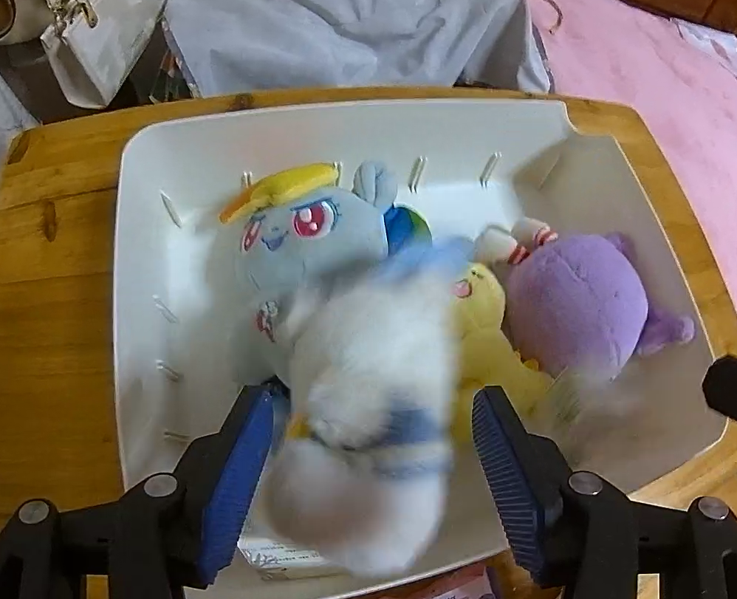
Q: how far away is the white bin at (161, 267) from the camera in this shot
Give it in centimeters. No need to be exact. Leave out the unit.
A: 25
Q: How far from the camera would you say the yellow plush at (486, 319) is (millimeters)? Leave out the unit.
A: 236
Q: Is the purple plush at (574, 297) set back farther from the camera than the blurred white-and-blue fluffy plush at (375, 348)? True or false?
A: true
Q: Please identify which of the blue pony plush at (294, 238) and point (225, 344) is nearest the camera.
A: blue pony plush at (294, 238)
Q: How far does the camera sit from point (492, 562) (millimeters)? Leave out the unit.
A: 234
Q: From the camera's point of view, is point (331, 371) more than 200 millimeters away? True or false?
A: false
